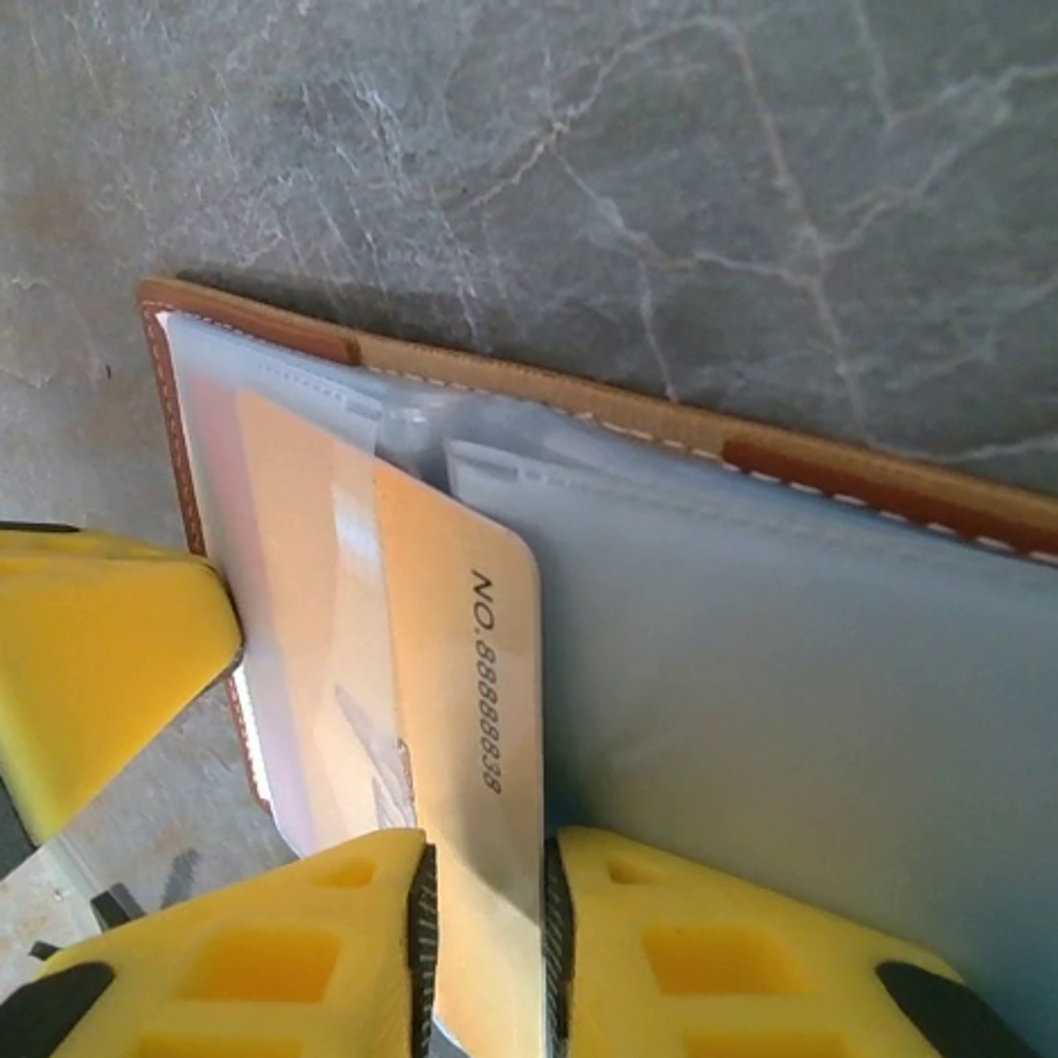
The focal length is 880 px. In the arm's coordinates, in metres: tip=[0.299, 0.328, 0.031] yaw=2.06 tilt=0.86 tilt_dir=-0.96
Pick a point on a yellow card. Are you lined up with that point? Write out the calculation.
Yellow card: pixel (463, 677)
Going straight down, the gripper lands at: (498, 861)
Error right in the image ≈ -0.007 m
Error up in the image ≈ 0.021 m
Image right, in the arm's axes = (cos(yaw), sin(yaw)) = (cos(2.06), sin(2.06)) = (-0.470, 0.883)
Image up, in the arm's axes = (-sin(yaw), cos(yaw)) = (-0.883, -0.470)
Move = error right * image right + error up * image up = -0.007 * (-0.470, 0.883) + 0.021 * (-0.883, -0.470) = (-0.015, -0.016) m
Goal = tip + move = (0.299, 0.328) + (-0.015, -0.016) = (0.284, 0.312) m
Distance to move = sqrt((-0.015)^2 + (-0.016)^2) = 0.022 m
Lined up (within 0.02 m)? 0.022 >= 0.02, so no
